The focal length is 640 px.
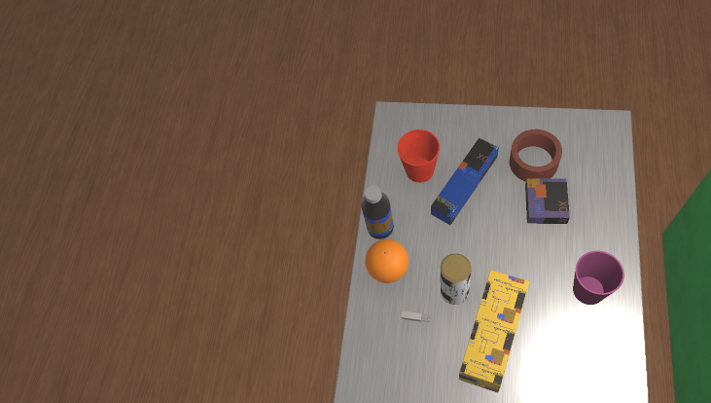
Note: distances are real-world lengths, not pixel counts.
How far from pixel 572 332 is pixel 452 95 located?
1180 mm

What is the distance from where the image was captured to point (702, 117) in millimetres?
2011

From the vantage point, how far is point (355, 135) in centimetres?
214.3

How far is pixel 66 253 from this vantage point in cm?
207.8

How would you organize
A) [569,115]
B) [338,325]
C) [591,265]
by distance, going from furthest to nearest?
[338,325] > [569,115] > [591,265]

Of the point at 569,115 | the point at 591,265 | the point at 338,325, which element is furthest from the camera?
the point at 338,325

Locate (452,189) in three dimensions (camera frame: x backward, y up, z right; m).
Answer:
(-1.266, 0.024, 0.193)

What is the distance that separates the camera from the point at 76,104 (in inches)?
92.81

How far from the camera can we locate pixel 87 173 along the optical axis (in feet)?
7.25

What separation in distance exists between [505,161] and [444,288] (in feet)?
1.11

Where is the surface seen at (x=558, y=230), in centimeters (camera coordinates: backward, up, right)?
(-124.1, -5.6, 39.7)

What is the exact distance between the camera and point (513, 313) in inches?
43.72

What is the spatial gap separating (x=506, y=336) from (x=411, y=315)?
0.597 feet

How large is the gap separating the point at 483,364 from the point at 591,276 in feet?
0.93

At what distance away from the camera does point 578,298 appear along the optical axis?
1166 millimetres

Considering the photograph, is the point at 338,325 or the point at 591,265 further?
the point at 338,325

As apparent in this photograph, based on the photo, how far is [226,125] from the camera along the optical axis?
7.318 ft

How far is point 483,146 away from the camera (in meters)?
1.30

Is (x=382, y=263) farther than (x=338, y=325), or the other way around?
(x=338, y=325)

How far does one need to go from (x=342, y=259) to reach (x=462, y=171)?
750 mm

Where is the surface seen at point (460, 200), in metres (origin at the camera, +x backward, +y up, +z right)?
(-1.254, 0.003, 0.207)

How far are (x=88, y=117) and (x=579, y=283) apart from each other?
1.88 meters
